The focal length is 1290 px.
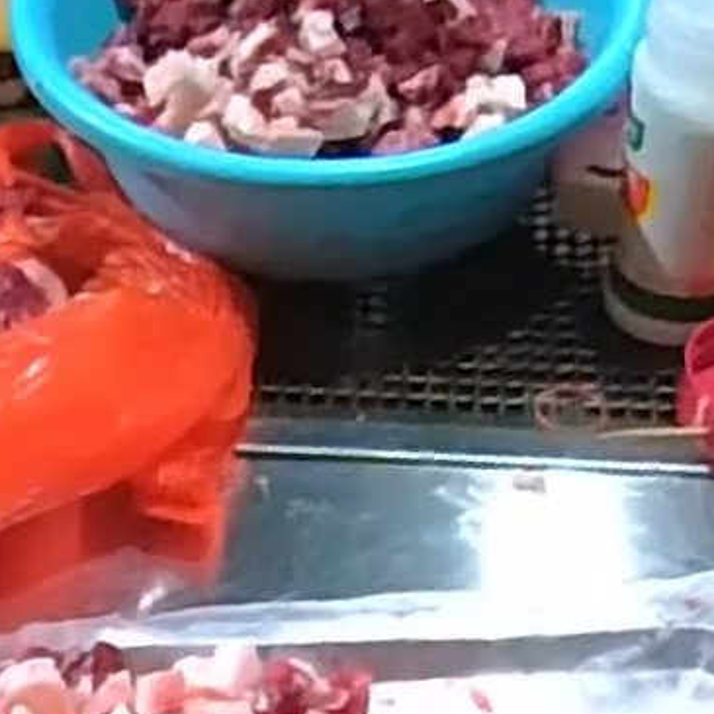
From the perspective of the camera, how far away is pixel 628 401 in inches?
23.02

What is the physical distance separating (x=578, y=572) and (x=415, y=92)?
240 millimetres

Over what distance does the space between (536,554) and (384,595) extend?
0.207 ft

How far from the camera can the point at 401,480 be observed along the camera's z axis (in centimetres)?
53.4

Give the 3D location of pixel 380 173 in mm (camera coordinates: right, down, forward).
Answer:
(10, -80, 591)

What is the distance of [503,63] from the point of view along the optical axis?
0.628m

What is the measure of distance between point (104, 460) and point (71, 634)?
0.066 meters

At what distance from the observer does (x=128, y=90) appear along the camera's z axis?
2.042 ft

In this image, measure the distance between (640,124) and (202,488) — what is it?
0.232m

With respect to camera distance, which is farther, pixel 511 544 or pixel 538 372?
pixel 538 372

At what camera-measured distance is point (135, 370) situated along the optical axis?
0.490 m

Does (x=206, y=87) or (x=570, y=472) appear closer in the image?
(x=570, y=472)

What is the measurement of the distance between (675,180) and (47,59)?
11.03 inches

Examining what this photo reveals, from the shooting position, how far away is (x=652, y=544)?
49.9cm

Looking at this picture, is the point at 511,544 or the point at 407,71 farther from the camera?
the point at 407,71

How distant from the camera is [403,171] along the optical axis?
0.592m

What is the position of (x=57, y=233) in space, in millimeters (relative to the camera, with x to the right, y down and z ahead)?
(-149, -60, 648)

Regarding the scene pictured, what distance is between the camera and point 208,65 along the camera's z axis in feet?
1.968

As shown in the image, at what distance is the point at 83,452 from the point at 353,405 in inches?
5.92

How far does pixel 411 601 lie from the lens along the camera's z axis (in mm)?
476

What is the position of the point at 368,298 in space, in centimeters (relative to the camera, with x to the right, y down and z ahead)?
(0.6, -3.4, 78.3)
